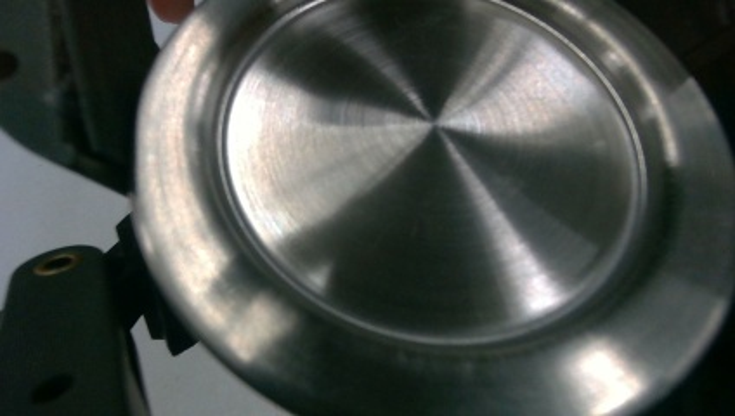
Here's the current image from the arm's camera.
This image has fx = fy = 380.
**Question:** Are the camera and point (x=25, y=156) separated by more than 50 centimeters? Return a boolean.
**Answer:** False

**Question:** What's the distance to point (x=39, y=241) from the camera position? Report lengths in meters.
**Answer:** 0.223 meters.

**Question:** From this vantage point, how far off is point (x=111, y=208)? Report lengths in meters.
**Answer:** 0.240 meters.

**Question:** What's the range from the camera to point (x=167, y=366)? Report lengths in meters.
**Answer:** 0.188 meters.

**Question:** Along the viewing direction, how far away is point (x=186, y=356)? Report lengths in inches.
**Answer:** 7.6 inches.

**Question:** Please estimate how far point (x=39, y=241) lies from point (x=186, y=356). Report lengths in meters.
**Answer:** 0.122 meters.

